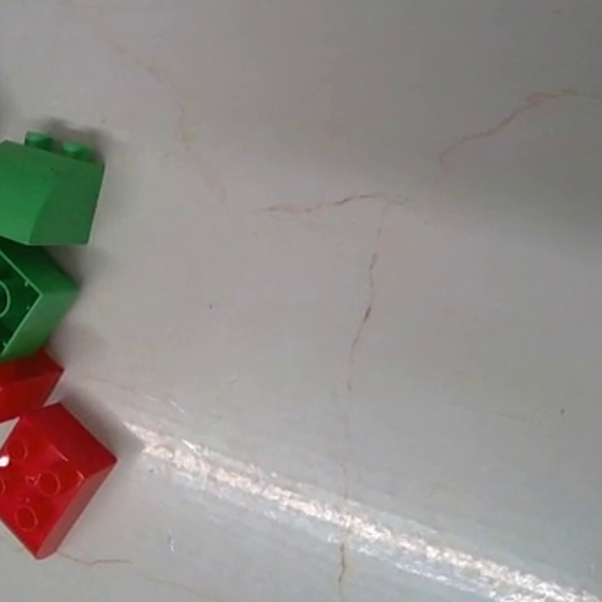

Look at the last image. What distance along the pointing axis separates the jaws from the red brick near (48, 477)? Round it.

4 inches

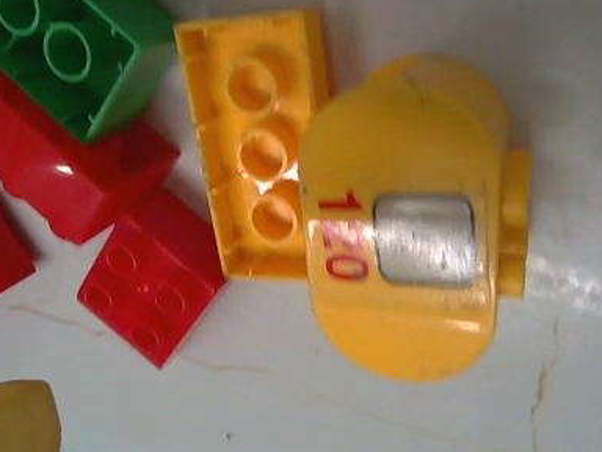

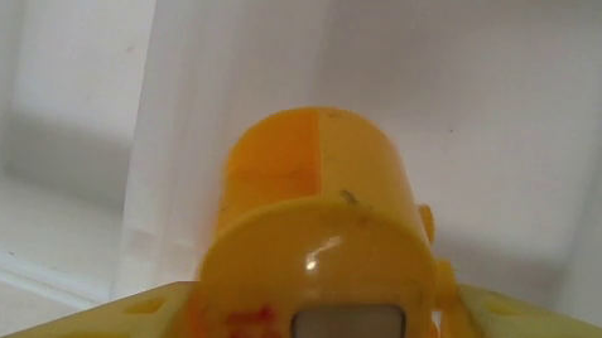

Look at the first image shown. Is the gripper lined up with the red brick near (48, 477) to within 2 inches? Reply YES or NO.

NO

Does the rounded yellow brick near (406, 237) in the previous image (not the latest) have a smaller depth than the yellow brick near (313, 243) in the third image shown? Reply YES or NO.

NO

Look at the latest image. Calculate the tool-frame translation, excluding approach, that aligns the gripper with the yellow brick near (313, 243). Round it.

Left 0 inches / up 1 inch

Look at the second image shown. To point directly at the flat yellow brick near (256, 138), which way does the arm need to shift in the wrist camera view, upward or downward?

Up

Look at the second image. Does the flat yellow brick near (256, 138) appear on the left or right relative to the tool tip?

Left

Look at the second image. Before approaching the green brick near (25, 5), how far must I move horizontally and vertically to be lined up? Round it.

Left 3 inches / up 2 inches

